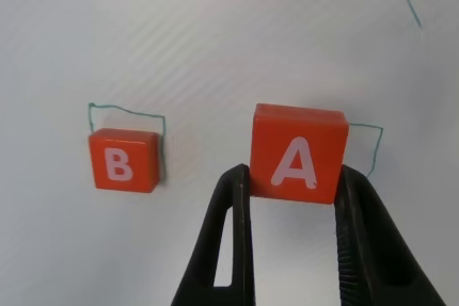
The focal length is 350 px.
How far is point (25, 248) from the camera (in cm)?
21.7
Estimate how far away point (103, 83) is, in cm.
17.0
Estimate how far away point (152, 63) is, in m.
0.165
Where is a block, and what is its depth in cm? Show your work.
Pixel: (299, 133)
Opposite edges: (251, 149), (341, 158)
Apparent span = √((341 - 251)² + (158 - 149)²) = 90 px
Actual span ≈ 3.0 cm
Distance from the camera = focal length × actual span / apparent span = 350 × 3.0 / 90 = 11.7 cm
